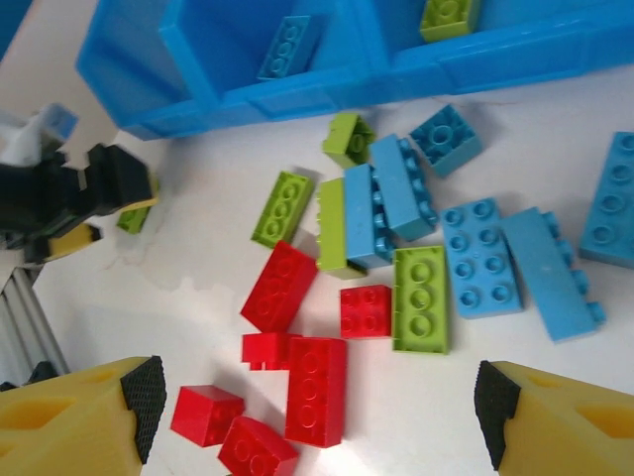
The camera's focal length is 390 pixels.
Does the blue brick at 287,45 appear to the left of the jaws?
yes
In terms of the image's left and right, which way does the green brick at 446,15 go to reach the blue brick at 287,45?
left
In the picture, would the loose legos be moved right or left to get to the blue bin at 298,94?
left
If the gripper moves 50 centimetres forward, will its fingertips undershoot the green brick at 446,15?
no
In the image, does the green brick at 446,15 appear up or down from the loose legos?
up
Which direction in the image, down or up, should the blue bin at 298,94 be moved toward the loose legos?
down
For reaching the loose legos, does the blue brick at 287,45 go up or down in the picture?
down
Determine whether a 39 centimetres forward translation of the gripper moves the fingertips beyond the point level with the blue bin at 298,94.
yes
